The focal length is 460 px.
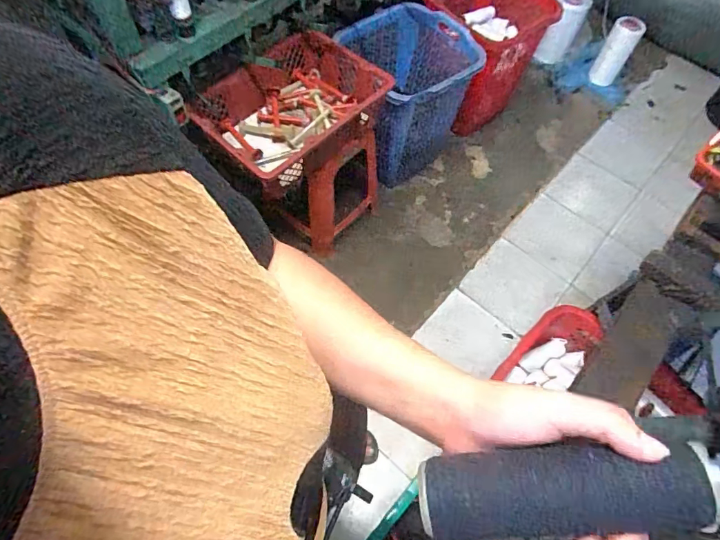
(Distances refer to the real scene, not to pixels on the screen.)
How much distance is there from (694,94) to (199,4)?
2009mm

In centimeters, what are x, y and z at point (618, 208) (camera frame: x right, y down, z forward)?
(96.8, -23.1, 171.1)

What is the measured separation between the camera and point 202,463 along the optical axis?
23.3 centimetres

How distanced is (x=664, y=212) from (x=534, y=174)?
1.549 ft

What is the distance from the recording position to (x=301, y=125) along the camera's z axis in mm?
1285

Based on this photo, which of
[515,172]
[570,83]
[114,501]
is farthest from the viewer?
[570,83]

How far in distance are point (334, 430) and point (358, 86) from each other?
1.025 meters

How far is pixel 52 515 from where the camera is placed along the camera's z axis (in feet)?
0.589

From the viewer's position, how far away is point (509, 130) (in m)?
1.863

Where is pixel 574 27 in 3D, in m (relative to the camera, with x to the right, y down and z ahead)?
(0.944, -1.068, 2.006)

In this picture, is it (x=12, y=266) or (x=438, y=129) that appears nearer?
(x=12, y=266)

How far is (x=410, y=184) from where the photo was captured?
1748 millimetres

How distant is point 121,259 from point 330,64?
3.939 ft

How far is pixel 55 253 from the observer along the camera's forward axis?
189 millimetres

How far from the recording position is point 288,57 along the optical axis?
1.252 metres

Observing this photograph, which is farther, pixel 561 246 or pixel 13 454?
pixel 561 246

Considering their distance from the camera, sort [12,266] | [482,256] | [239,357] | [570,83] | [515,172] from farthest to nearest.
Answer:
1. [570,83]
2. [515,172]
3. [482,256]
4. [239,357]
5. [12,266]

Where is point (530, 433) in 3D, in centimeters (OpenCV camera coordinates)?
(10.1, 9.7, 27.0)

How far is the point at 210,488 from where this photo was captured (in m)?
0.235

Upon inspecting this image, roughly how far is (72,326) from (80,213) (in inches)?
1.92

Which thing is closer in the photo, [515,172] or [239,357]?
[239,357]

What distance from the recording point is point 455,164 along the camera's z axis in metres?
1.833

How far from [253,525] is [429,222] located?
59.63 inches
